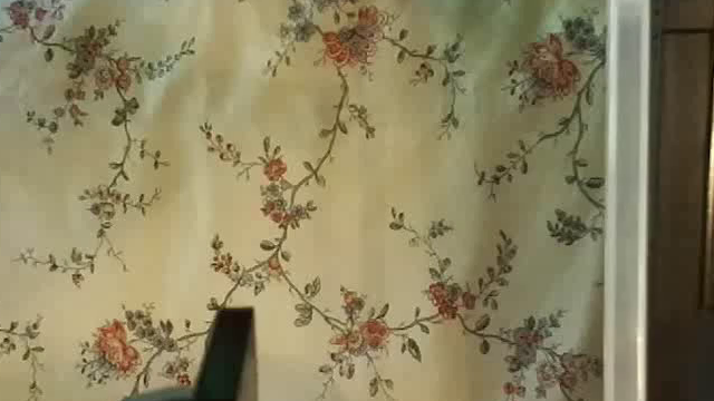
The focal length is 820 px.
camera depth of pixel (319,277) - 52.1 cm.
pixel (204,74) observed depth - 52.9 cm.
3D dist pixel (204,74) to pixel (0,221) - 17.5 cm.
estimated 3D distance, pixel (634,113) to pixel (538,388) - 27.4 cm.
